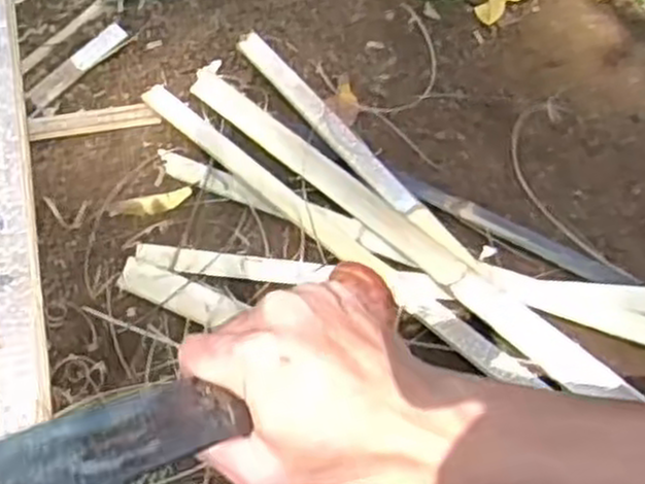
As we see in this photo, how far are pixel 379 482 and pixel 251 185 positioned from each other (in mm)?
620

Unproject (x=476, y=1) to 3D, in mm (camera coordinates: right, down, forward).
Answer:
(222, -353, 1198)

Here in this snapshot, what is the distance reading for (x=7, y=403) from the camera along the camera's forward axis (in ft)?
1.119

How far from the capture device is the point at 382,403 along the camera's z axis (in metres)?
0.371

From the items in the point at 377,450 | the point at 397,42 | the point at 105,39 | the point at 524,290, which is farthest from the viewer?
the point at 397,42

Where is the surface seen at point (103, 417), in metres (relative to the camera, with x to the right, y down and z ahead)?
(-0.093, 0.074, 0.344)

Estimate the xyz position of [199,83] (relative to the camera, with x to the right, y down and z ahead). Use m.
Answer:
(-0.157, -0.202, 1.010)

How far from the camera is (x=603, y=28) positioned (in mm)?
1177

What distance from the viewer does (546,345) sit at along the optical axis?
2.933ft

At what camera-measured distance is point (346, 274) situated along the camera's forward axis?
461 mm

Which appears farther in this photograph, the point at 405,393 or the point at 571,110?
the point at 571,110

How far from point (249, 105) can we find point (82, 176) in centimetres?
22.3

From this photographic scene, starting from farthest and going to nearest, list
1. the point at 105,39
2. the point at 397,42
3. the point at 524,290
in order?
1. the point at 397,42
2. the point at 105,39
3. the point at 524,290

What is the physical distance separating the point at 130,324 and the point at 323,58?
45.9cm

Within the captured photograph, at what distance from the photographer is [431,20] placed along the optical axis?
3.785 ft

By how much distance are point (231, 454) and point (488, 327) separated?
57.6 cm

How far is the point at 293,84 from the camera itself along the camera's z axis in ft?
3.230

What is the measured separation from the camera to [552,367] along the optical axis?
35.00 inches

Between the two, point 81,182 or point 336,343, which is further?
point 81,182

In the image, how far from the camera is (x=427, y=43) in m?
1.124

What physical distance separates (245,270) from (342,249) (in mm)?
111

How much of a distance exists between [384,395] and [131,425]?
0.363ft
